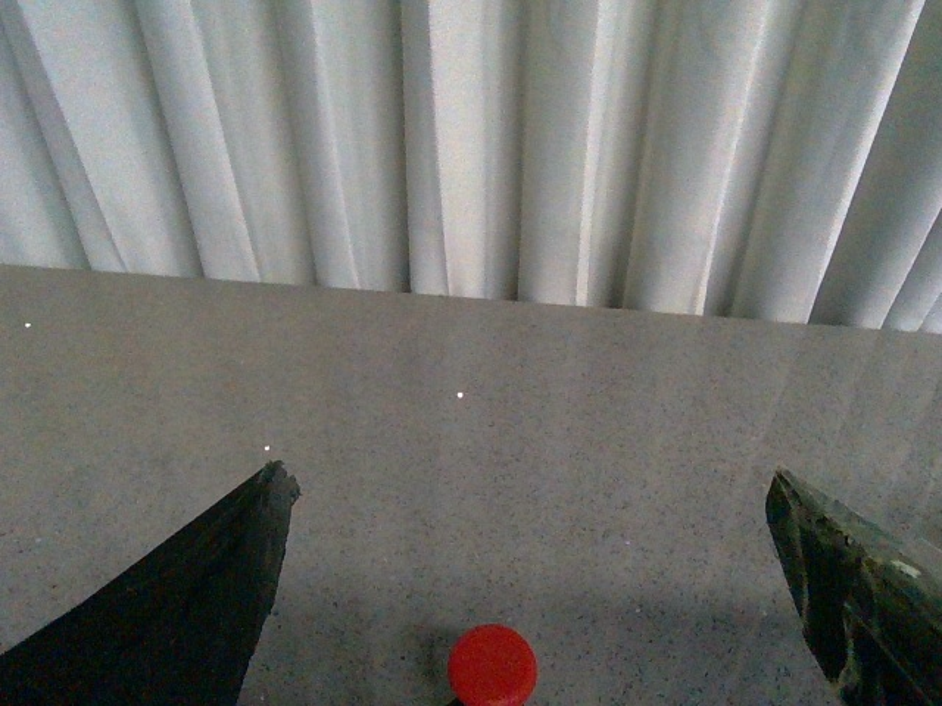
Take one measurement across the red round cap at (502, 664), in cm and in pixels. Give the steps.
Real span ≈ 3.8 cm
Endpoints: (448, 664), (537, 664)
Apparent span = 537 − 448 = 89 px
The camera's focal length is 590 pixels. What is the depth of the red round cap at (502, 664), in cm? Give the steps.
Depth = focal length × real span ÷ apparent span = 590 × 3.8 ÷ 89 = 25.2 cm
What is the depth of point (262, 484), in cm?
9.0
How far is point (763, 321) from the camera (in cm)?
68.6
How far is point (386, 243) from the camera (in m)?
0.714
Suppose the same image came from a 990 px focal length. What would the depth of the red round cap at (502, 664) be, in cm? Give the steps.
Depth = focal length × real span ÷ apparent span = 990 × 3.8 ÷ 89 = 42.3 cm
